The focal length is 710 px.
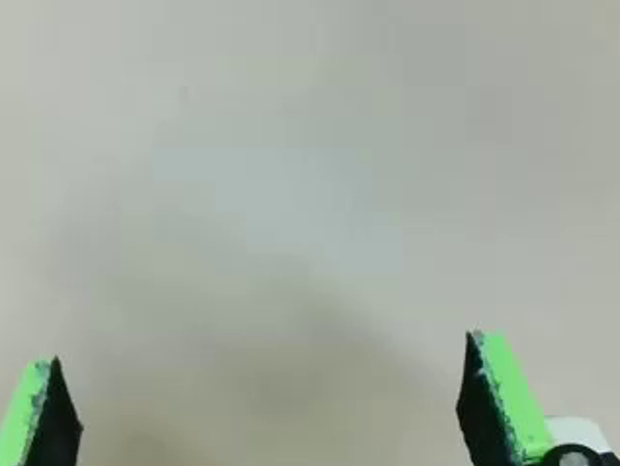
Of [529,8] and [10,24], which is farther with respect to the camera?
[529,8]

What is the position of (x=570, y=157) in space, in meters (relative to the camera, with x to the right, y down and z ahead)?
(0.111, -0.031, 0.287)

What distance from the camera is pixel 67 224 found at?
0.24 meters

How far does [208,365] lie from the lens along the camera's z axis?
0.25m

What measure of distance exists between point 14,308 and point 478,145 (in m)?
0.19

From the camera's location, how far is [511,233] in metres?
0.28

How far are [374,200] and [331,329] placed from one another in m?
0.05

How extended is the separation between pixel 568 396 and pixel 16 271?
0.727 feet

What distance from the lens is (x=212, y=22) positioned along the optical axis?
0.26 meters

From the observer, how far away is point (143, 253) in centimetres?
24.7

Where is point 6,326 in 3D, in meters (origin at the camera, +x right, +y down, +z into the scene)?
(-0.107, 0.034, 0.234)

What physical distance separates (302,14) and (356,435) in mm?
162

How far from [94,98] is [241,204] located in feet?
0.22

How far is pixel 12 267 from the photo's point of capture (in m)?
0.24

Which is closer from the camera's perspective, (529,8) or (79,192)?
(79,192)

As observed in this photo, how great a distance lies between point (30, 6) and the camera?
24.3 centimetres

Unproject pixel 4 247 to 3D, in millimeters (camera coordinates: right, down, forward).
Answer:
(-108, 6, 236)

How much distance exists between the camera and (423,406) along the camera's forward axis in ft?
0.87

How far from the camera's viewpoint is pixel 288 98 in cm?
26.2

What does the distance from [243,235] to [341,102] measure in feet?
0.21
